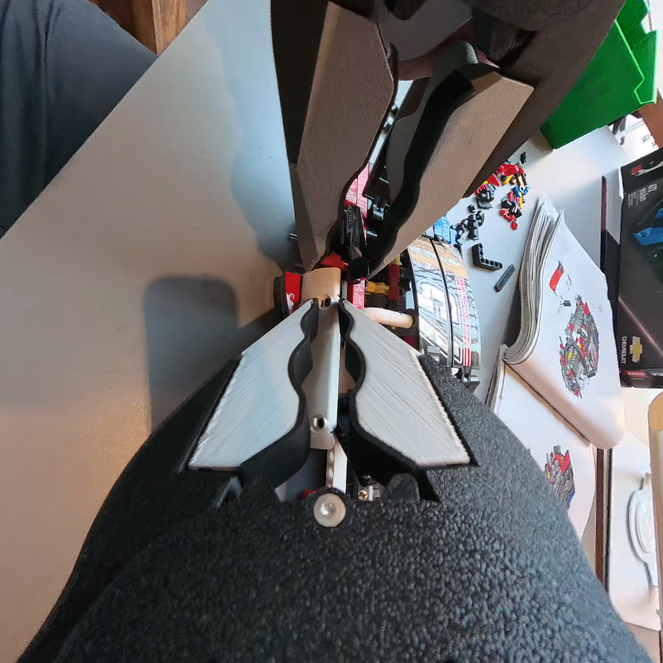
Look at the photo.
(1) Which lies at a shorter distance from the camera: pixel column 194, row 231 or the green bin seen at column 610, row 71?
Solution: Pixel column 194, row 231
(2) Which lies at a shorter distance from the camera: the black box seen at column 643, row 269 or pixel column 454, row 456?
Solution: Pixel column 454, row 456
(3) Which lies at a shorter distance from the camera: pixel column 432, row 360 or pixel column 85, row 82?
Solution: Pixel column 432, row 360
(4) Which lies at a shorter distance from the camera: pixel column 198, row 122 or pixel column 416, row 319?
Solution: Pixel column 416, row 319
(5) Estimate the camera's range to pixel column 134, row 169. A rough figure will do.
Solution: 16 cm
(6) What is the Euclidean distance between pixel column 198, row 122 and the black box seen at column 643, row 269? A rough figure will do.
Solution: 66 cm
